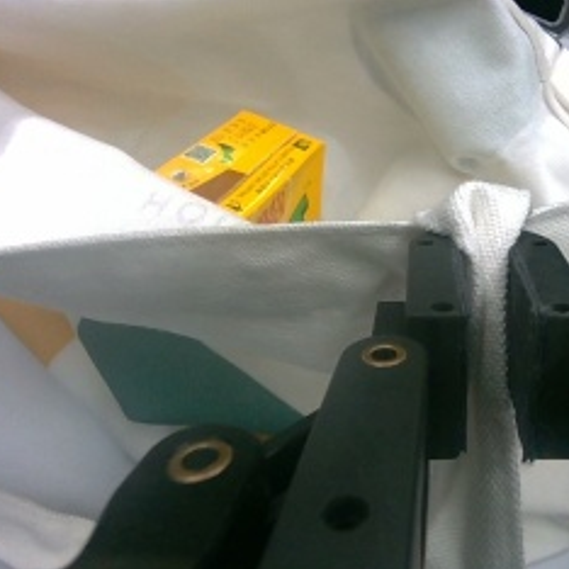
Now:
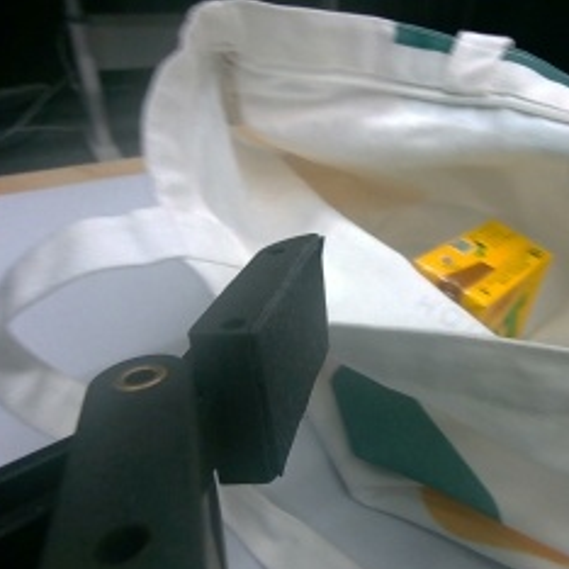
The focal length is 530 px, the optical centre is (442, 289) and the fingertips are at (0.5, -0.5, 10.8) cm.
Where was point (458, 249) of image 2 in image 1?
[196, 158]
